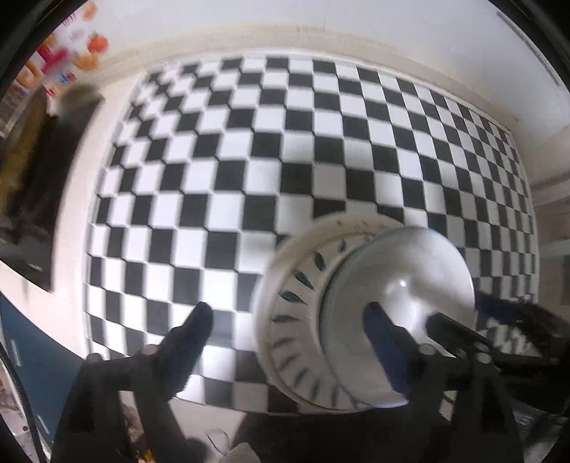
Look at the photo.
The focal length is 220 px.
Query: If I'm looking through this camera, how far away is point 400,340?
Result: Looks like 8.2 centimeters.
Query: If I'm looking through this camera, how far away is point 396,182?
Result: Looks like 27.9 centimeters.
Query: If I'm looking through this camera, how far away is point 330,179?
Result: Looks like 27.5 centimeters.
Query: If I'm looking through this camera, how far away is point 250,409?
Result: Looks like 21.7 centimeters.
